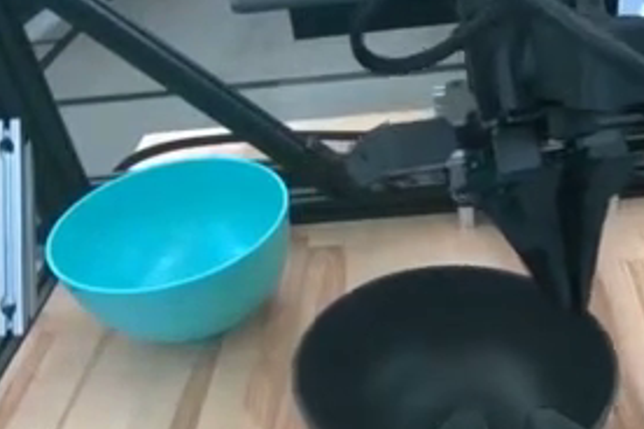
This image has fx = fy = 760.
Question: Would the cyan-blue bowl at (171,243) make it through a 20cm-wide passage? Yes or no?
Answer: Yes.

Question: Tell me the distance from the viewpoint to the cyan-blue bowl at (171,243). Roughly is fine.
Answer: 53cm.

